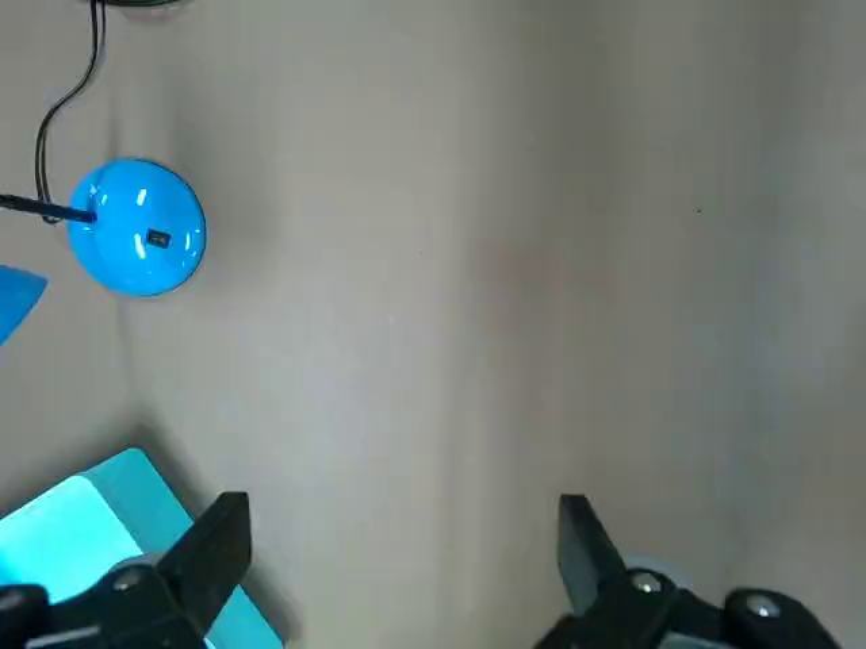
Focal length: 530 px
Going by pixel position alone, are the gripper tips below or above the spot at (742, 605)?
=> Above.
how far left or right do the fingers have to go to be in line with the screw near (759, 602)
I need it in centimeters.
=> Right by 6.5 centimeters.
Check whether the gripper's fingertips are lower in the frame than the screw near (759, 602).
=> No.
